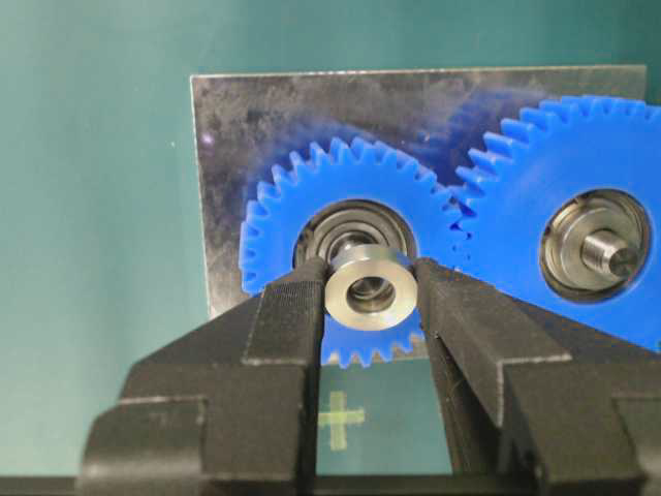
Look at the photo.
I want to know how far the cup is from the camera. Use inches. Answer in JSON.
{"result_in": null}
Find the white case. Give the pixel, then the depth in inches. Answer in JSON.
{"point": null, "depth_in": null}
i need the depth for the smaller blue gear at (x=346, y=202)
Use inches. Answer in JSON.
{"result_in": 7.2}
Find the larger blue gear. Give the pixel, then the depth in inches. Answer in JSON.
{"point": [578, 238], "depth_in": 7.4}
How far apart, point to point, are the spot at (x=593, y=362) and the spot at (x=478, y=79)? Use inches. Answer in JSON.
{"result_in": 5.6}
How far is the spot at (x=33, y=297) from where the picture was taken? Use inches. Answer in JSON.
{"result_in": 9.5}
